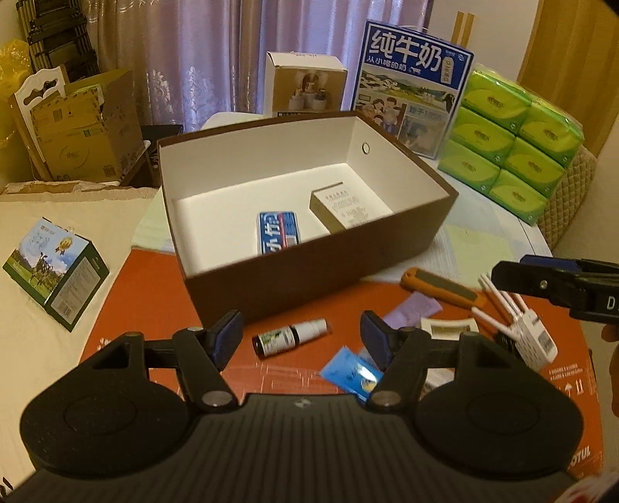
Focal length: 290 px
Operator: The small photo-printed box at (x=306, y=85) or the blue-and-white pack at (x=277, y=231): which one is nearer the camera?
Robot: blue-and-white pack
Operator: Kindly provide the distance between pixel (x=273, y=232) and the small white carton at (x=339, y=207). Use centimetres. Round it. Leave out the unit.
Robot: 11
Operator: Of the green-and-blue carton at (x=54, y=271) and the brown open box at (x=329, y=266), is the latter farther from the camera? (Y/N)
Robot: N
